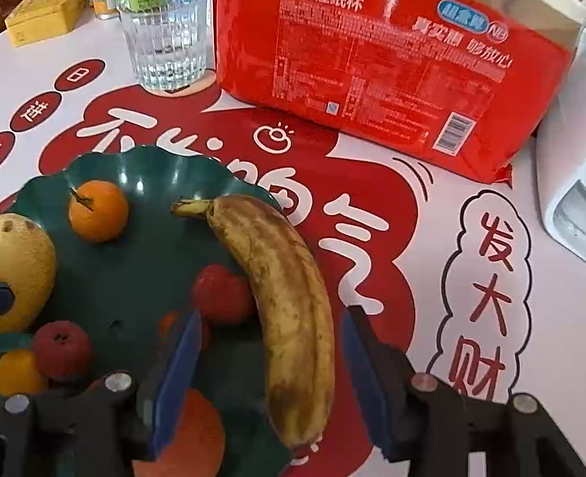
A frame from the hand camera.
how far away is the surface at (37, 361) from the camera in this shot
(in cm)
~14 cm.
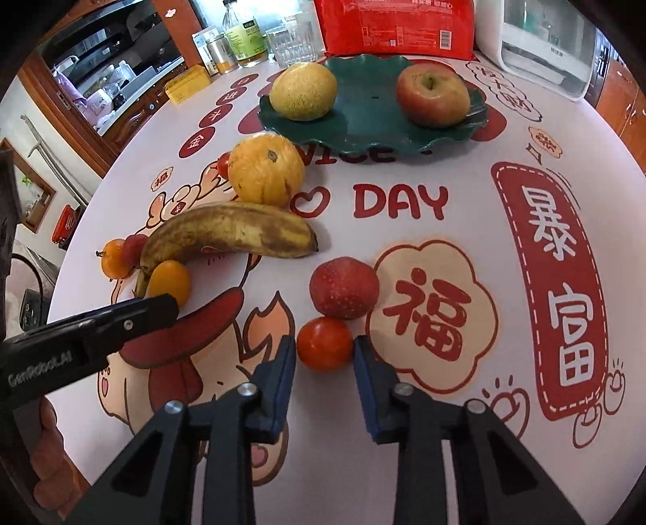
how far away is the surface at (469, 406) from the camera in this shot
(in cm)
~6 cm.
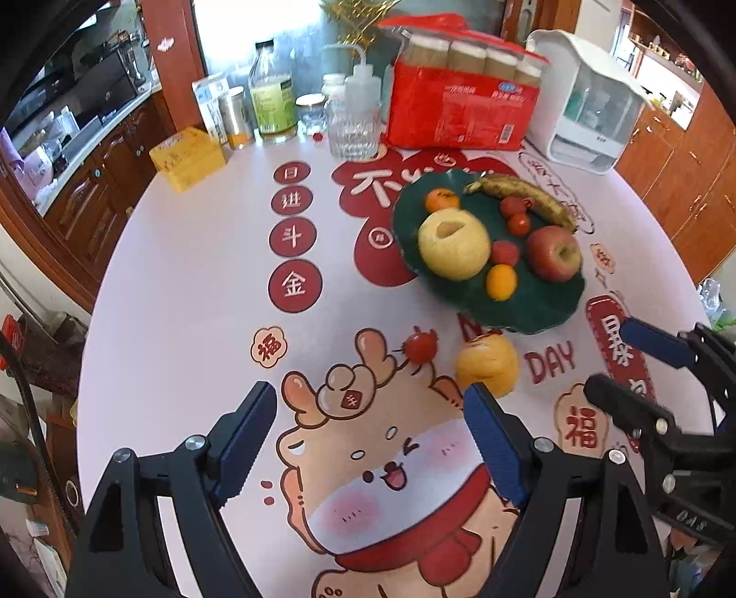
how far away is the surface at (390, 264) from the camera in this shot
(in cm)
~29 cm.
